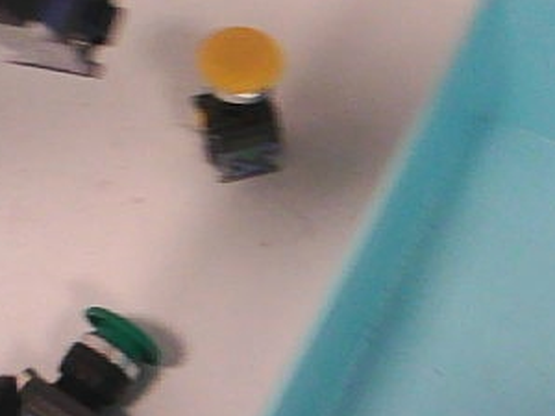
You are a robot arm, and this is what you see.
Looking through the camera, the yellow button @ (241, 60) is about 16 inches away.
